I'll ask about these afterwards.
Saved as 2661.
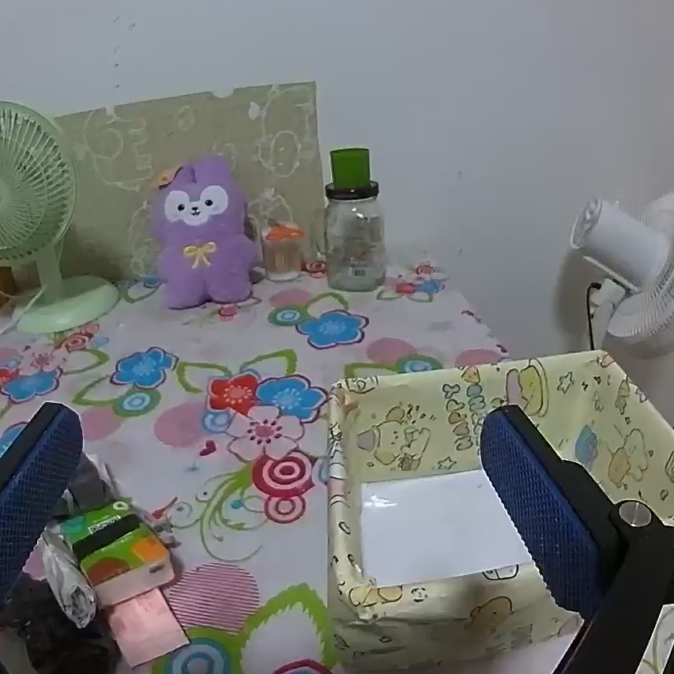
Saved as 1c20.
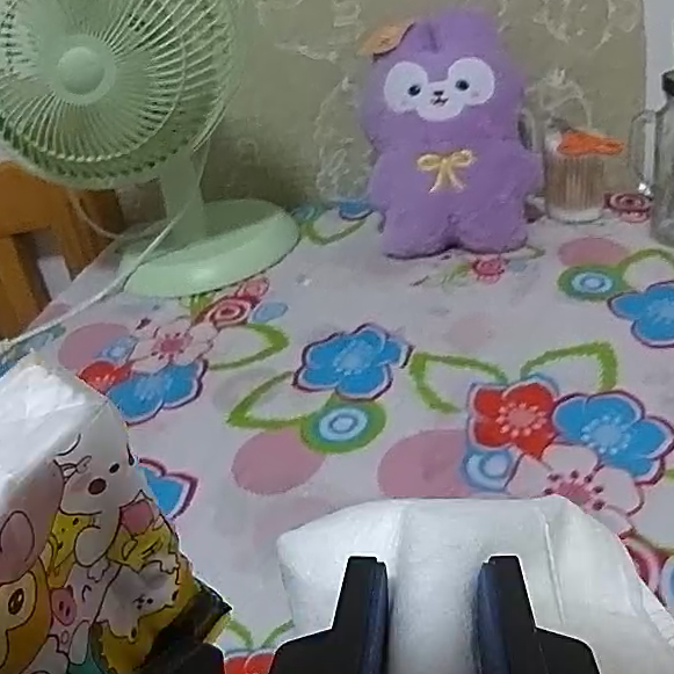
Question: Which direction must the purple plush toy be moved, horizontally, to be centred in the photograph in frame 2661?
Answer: right

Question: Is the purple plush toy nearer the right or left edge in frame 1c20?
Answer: right

